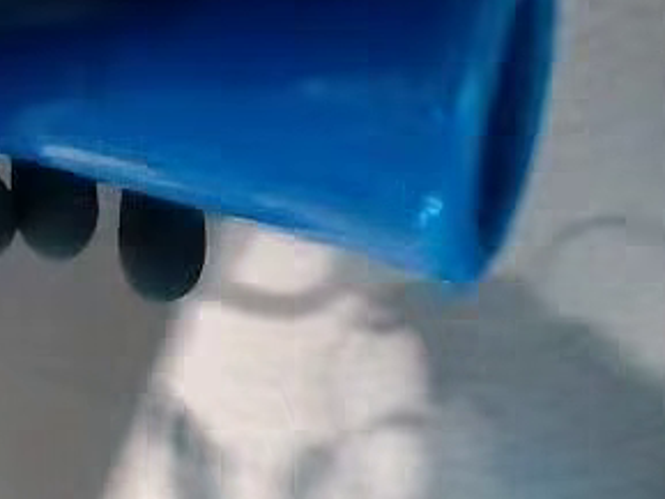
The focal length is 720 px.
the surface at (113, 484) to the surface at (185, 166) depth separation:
401 mm
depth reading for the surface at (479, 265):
86 mm
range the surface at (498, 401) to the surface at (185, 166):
393 mm
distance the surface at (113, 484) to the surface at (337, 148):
465 mm
